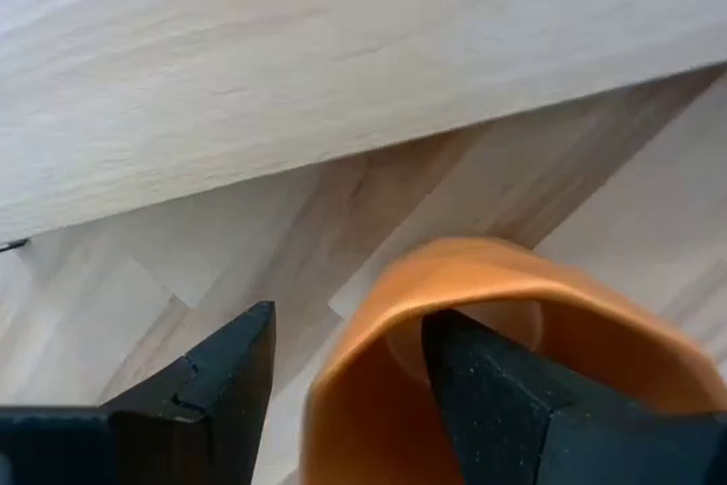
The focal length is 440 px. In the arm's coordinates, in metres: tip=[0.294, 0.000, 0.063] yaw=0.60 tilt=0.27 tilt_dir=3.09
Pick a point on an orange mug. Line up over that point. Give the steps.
Orange mug: pixel (376, 442)
Going straight down, the gripper lands at: (355, 322)
Error right in the picture ~ 0.005 m
Error up in the picture ~ -0.040 m
Picture right, in the arm's axes = (cos(yaw), sin(yaw)) = (cos(0.60), sin(0.60)) = (0.825, 0.565)
Picture up, in the arm's axes = (-sin(yaw), cos(yaw)) = (-0.565, 0.825)
Move = error right * picture right + error up * picture up = 0.005 * (0.825, 0.565) + (-0.040) * (-0.565, 0.825) = (0.027, -0.030) m
Target = tip + move = (0.294, 0.000) + (0.027, -0.030) = (0.321, -0.030) m
Length of the move = sqrt(0.027**2 + (-0.030)**2) = 0.040 m
Lined up before the move (within 0.02 m)? 0.040 >= 0.02, so no
